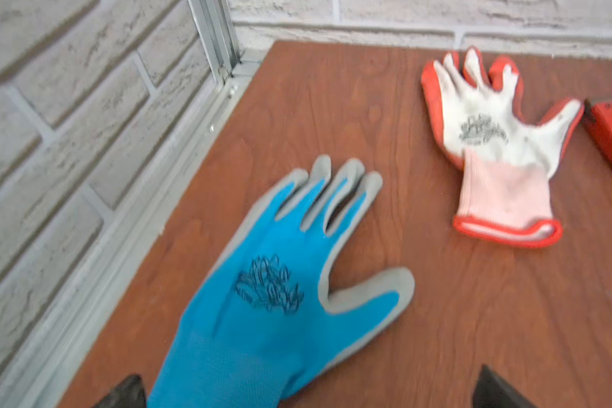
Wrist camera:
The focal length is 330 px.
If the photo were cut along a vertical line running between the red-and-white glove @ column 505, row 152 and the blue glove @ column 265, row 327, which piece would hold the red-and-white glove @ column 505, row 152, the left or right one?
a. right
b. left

a

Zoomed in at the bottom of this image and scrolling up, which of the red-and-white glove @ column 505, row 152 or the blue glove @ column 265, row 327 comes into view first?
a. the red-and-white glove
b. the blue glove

b

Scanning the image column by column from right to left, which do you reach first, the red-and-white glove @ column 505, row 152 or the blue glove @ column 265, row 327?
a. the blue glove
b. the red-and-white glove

b

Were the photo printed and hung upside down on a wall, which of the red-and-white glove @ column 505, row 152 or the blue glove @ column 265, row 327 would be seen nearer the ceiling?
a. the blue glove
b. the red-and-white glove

a

